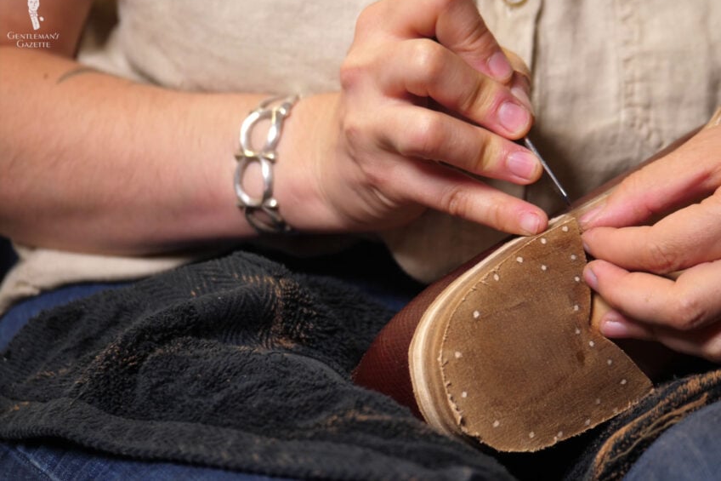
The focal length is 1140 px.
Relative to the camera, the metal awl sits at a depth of 46cm.
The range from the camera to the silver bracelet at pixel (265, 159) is 49cm.
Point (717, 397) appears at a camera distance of 42cm.
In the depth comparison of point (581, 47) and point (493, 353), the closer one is point (493, 353).
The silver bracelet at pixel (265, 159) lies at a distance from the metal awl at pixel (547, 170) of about 12cm.
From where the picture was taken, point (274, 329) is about 45cm away.
